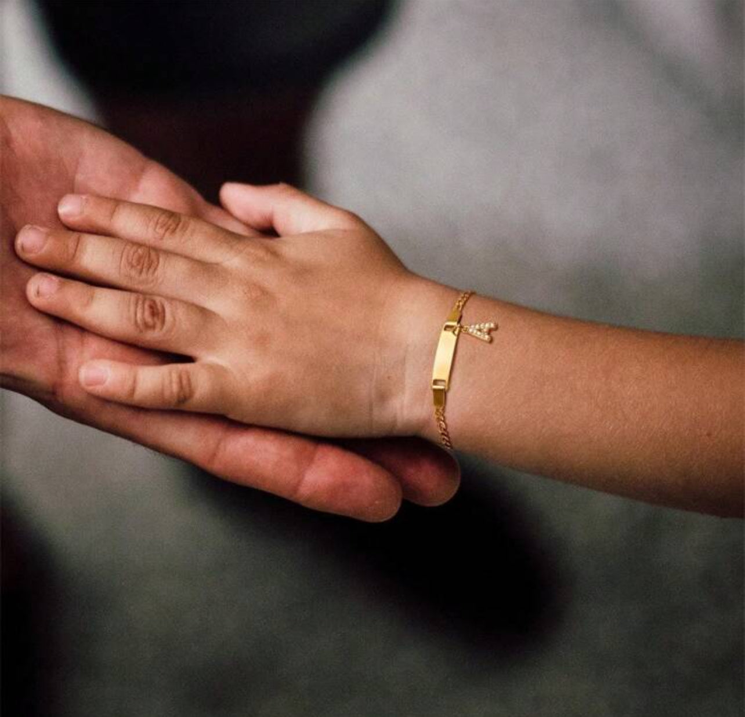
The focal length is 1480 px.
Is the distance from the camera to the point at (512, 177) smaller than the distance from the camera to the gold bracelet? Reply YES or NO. NO
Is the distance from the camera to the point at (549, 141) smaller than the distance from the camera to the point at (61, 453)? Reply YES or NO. NO
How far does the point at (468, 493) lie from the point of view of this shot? 536 millimeters
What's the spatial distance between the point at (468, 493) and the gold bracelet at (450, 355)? 104 millimeters
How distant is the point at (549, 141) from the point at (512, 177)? 30 millimeters
